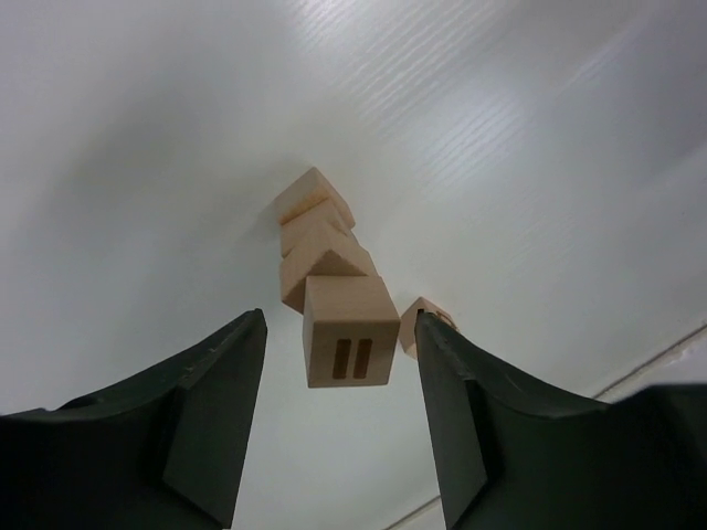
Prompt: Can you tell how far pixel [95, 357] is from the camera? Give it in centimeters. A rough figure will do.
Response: About 27 centimeters from the camera.

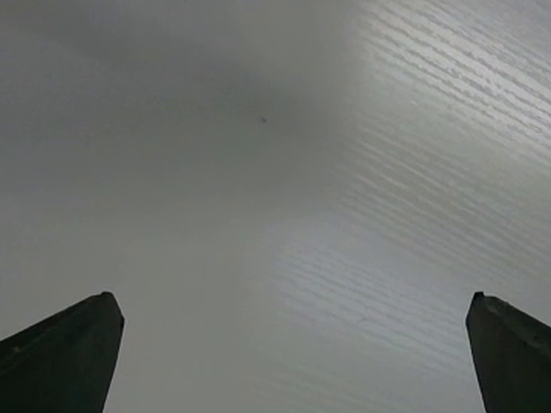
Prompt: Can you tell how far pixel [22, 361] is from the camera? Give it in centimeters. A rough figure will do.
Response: About 10 centimeters from the camera.

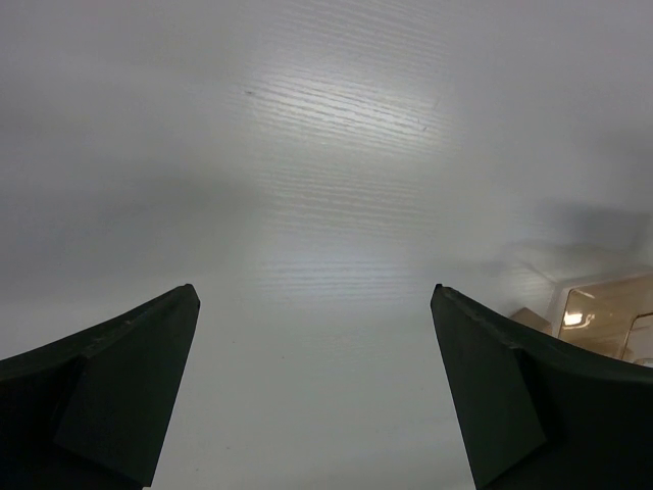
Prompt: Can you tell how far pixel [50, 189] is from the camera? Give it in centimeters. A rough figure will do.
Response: About 20 centimeters from the camera.

